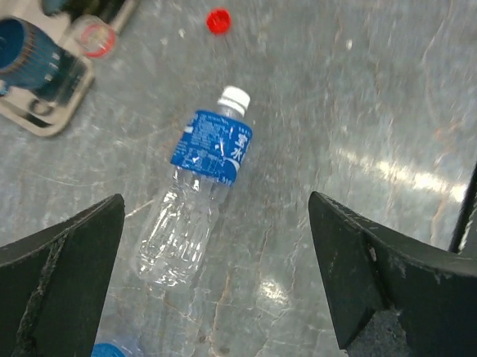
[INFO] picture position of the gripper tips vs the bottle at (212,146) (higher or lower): Lower.
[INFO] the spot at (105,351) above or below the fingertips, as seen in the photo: Below.
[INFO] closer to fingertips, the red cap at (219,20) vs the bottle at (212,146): The bottle.
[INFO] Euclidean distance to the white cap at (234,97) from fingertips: 19.7 centimetres.
